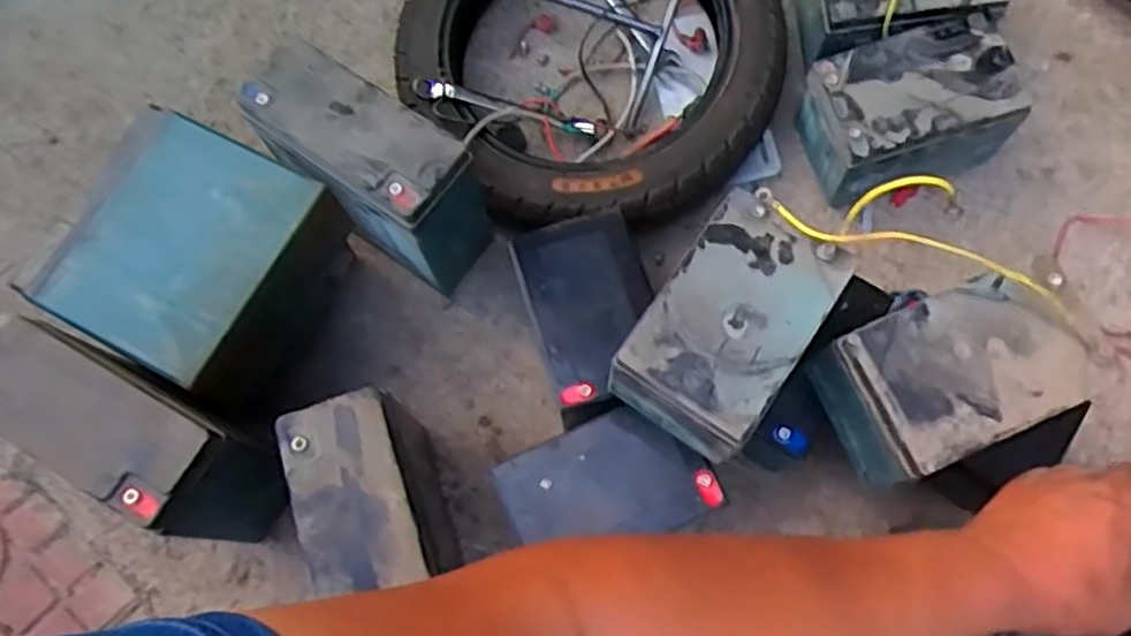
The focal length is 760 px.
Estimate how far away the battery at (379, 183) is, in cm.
64.1
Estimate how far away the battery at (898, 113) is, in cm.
65.3
